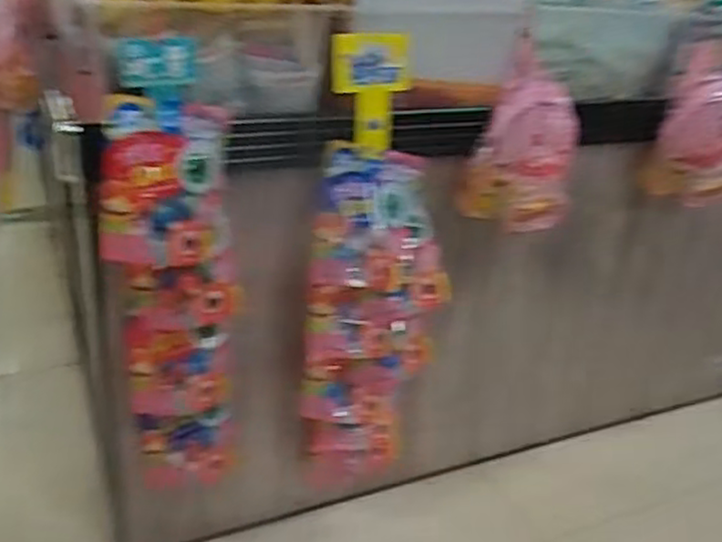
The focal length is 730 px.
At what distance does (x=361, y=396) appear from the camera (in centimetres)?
107.8

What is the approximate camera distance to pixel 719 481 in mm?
1254

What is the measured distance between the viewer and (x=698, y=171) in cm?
115.7

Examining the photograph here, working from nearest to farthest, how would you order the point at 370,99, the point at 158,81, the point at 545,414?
the point at 158,81, the point at 370,99, the point at 545,414

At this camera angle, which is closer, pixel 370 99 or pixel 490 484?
pixel 370 99

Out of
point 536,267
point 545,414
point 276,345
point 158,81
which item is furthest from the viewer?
point 545,414

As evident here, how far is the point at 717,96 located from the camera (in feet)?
3.628

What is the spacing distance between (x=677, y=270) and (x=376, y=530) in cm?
74.4

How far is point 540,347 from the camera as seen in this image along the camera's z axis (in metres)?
1.333

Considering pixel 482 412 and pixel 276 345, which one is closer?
pixel 276 345

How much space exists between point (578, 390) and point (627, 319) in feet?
0.532

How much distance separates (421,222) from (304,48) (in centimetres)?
28.3

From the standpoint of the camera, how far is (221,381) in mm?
1034

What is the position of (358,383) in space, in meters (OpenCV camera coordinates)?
(-0.003, 0.166, 1.072)

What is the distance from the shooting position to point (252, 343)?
1.101 metres

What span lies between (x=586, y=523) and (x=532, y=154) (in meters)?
0.695

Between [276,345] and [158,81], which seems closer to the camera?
[158,81]

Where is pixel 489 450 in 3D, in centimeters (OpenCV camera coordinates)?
(25.1, 34.8, 141.4)

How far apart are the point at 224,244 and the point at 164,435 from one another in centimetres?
31.6

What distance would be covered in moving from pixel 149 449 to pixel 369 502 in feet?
1.512

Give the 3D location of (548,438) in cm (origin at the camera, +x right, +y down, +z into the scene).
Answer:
(36.6, 32.6, 141.9)

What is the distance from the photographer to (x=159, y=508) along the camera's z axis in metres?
1.161

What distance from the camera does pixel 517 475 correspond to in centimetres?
139.6
